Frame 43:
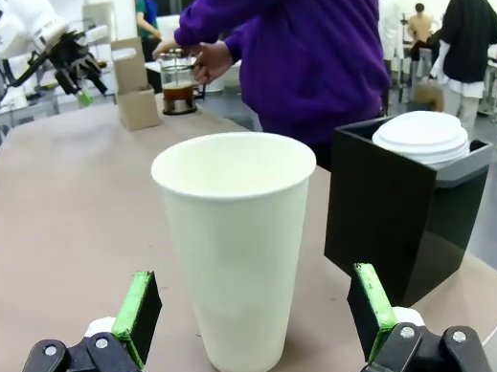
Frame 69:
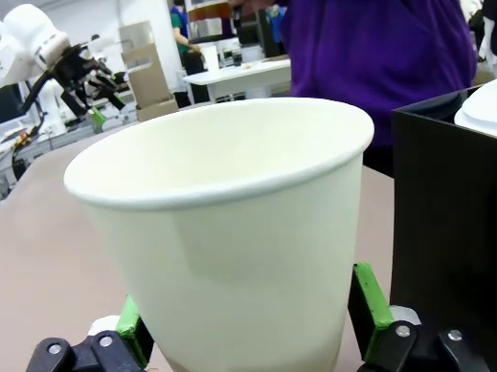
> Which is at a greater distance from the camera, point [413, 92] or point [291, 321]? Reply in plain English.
As for point [413, 92] and point [291, 321], the farther away is point [413, 92].
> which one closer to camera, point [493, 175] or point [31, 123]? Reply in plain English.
The nearer to the camera, of point [493, 175] and point [31, 123], is point [493, 175].
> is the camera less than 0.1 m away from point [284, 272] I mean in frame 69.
yes
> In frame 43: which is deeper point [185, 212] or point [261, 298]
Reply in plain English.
Of point [185, 212] and point [261, 298], the more distant from the viewpoint is point [261, 298].
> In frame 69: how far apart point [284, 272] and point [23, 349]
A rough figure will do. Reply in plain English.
The distance from point [284, 272] to point [23, 349] is 0.29 m.
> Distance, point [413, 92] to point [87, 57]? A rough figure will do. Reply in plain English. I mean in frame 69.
The vector from point [413, 92] to point [87, 57] has a length of 0.60 m.
